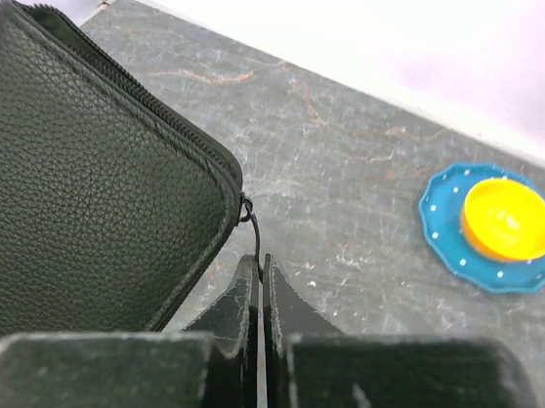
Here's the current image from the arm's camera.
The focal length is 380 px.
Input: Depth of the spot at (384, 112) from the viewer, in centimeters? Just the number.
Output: 64.1
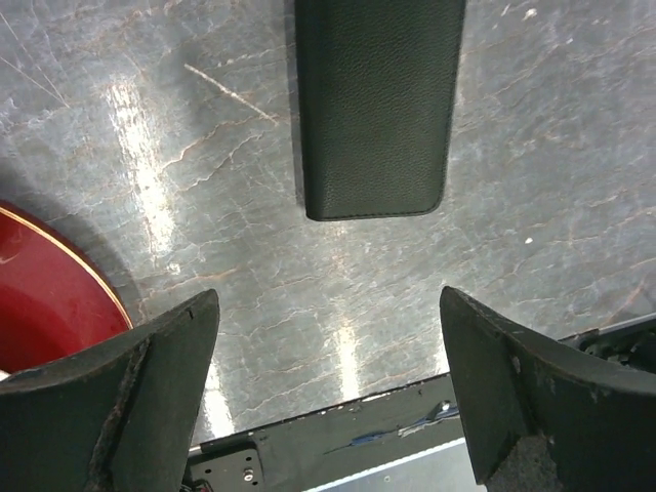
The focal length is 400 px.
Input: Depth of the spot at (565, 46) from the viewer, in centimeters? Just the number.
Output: 32.2
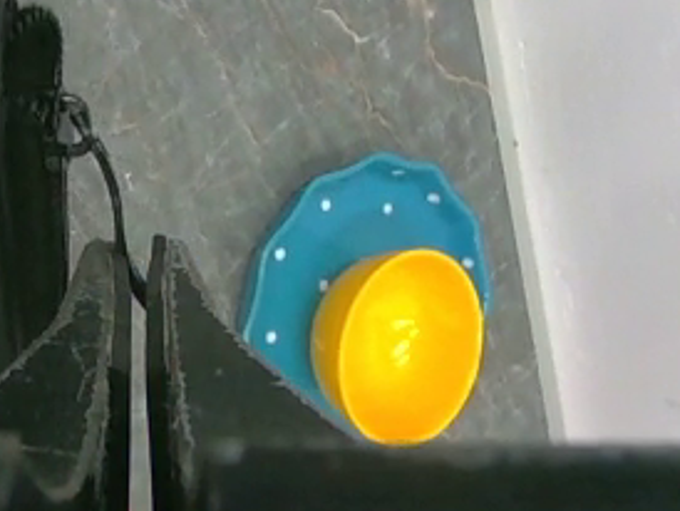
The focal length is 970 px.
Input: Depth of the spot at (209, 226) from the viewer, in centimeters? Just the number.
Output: 54.5
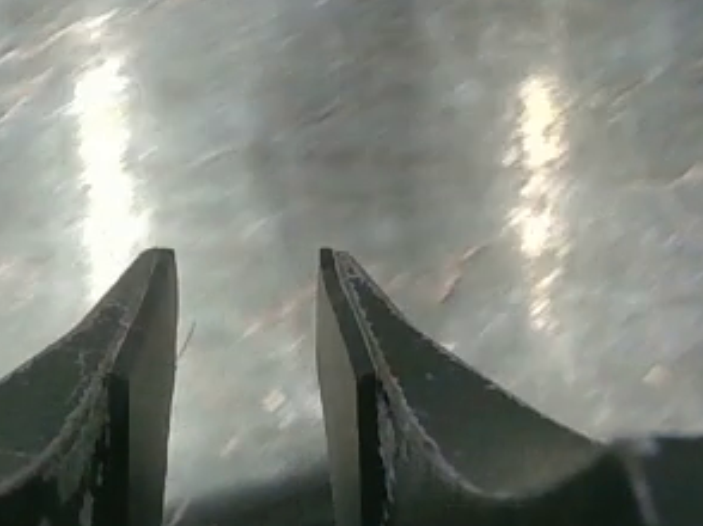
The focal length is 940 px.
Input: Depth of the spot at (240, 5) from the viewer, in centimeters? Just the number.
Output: 16.9
